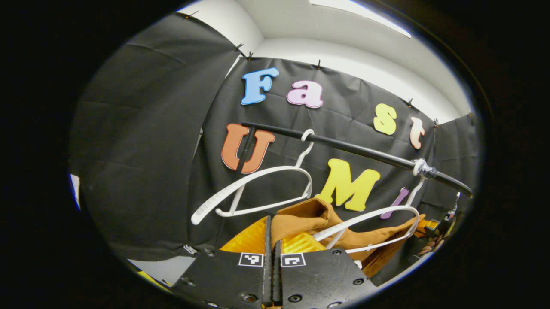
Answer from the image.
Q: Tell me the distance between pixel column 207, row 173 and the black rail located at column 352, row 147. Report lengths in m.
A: 0.791 m.
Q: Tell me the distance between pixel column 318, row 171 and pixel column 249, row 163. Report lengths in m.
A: 0.367 m.
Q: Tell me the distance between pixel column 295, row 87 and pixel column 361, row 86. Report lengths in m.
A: 0.439 m.
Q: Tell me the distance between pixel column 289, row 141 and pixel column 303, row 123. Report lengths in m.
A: 0.142 m.
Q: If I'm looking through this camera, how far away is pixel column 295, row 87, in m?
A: 0.744 m.
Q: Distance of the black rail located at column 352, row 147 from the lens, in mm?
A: 201 mm.
